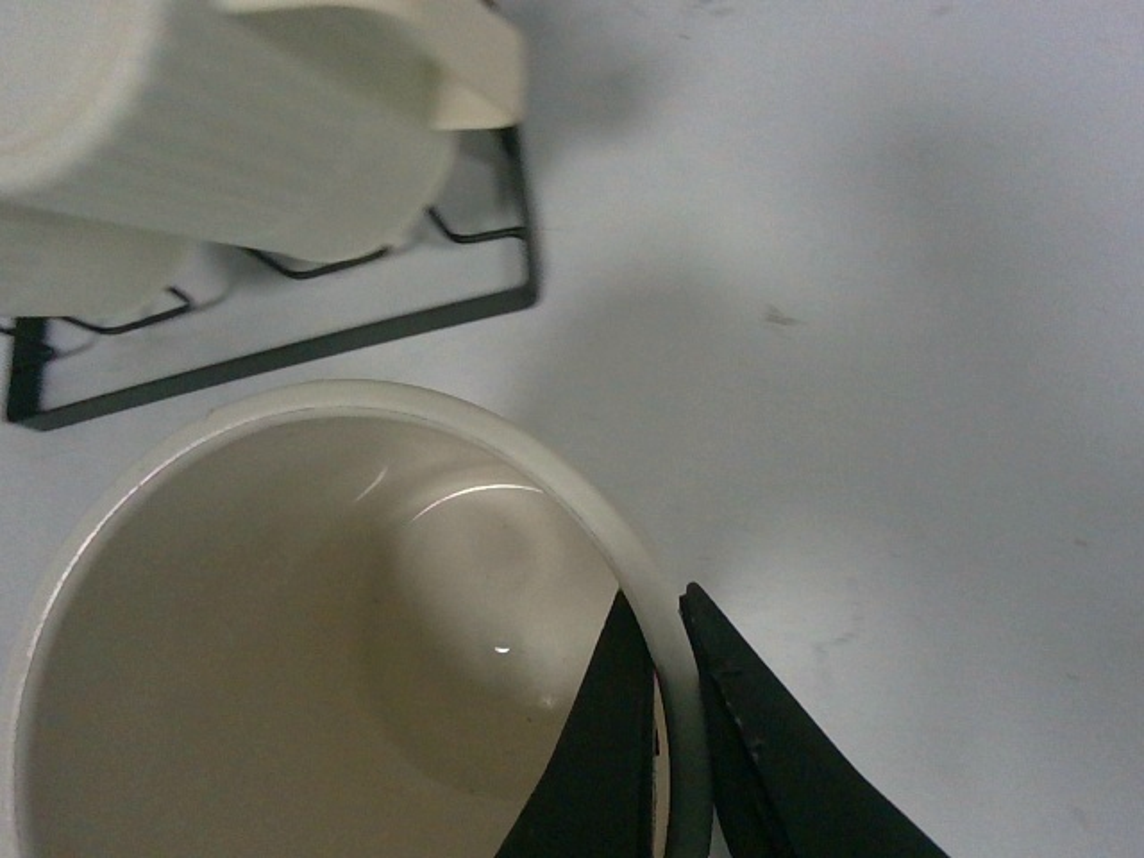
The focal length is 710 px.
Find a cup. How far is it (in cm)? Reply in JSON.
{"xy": [311, 639], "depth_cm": 13.9}
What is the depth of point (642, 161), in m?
0.246
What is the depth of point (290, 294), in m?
0.264
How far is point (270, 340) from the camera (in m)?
0.264
